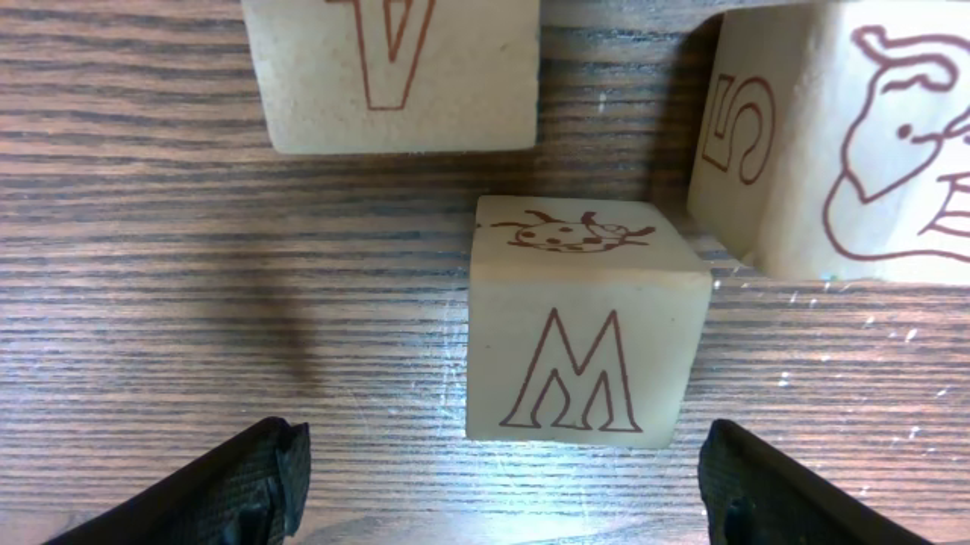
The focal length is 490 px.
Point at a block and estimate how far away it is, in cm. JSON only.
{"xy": [591, 294], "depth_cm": 6.2}
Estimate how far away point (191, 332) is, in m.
0.104
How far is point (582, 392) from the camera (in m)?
0.069
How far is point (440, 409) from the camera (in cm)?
11.0
